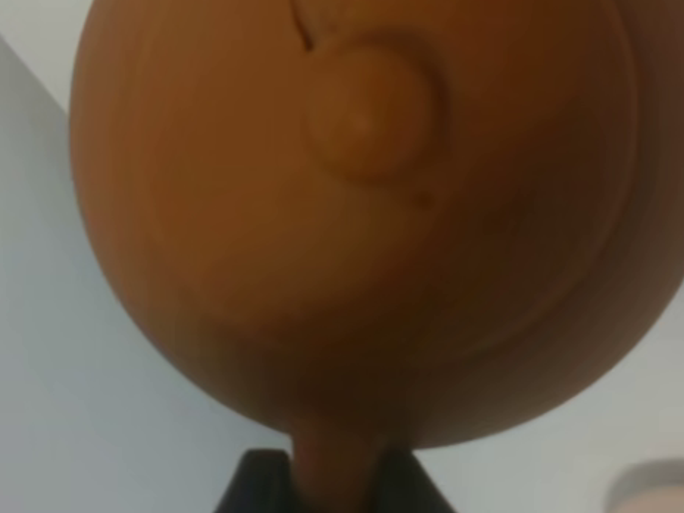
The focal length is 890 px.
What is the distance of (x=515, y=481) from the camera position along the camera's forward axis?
360 mm

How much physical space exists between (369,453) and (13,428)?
33.7 cm

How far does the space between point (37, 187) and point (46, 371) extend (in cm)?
8.8

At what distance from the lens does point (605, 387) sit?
0.289 m

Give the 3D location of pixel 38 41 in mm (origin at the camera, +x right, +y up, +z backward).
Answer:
(-135, 96, -397)

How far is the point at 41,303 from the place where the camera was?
0.418m

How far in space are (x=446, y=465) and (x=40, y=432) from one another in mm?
185

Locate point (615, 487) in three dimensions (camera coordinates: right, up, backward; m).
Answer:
(0.096, -0.081, -0.319)

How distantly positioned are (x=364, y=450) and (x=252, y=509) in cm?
1.5

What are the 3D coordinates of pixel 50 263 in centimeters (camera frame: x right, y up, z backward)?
(-13.9, -0.4, -42.3)

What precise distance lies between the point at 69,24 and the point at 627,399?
262 millimetres

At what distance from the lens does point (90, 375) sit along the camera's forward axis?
42.2 cm

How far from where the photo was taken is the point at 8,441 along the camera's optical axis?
39.9cm

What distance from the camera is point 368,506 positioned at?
0.106 m

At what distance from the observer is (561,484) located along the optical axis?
339mm

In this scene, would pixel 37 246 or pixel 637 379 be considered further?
pixel 37 246

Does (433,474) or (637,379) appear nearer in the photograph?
(637,379)

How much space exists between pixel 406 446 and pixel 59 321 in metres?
0.343

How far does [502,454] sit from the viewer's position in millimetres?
354

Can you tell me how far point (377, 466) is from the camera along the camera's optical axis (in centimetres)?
11.0
